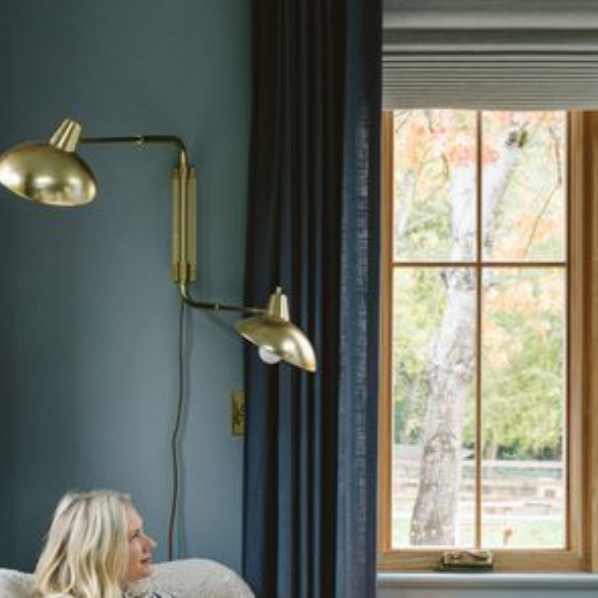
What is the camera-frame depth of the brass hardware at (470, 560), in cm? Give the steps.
Edges: (439, 561), (494, 561)
True size across the line of sight ~ 14.7 cm
Apparent size = 494 - 439 = 55 px
Focal length ~ 1450 px
Distance from the camera = focal length * true size / apparent size = 1450 * 14.7 / 55 = 387.5 cm
